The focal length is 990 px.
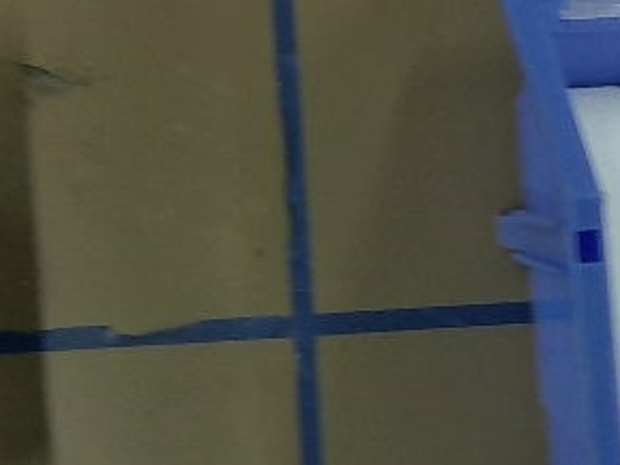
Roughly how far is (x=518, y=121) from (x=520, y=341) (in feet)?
0.330

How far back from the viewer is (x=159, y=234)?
445 millimetres

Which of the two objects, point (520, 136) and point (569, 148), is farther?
point (520, 136)

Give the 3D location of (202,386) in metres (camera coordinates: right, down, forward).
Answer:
(-0.046, 0.068, 0.448)

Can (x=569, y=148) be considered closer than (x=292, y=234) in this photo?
Yes

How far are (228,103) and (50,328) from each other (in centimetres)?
12.4

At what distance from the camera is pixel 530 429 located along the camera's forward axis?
0.446 metres

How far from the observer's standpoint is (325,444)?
448 mm

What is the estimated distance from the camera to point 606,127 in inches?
16.27

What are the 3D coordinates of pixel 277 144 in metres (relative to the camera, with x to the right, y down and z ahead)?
(-0.014, -0.039, 0.442)

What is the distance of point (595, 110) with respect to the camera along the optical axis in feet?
1.355

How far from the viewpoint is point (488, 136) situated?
440 millimetres

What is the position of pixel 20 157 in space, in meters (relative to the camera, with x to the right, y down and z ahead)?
(-0.123, -0.033, 0.444)

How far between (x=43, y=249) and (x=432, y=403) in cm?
18.3

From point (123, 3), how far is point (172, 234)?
0.103m

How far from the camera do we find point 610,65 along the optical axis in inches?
15.75

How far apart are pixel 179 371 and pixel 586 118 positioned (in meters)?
0.209

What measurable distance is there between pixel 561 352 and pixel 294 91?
0.532ft

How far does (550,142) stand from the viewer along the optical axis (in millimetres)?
324

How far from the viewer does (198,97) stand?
1.450 ft

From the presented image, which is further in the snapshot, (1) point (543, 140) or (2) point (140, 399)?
(2) point (140, 399)
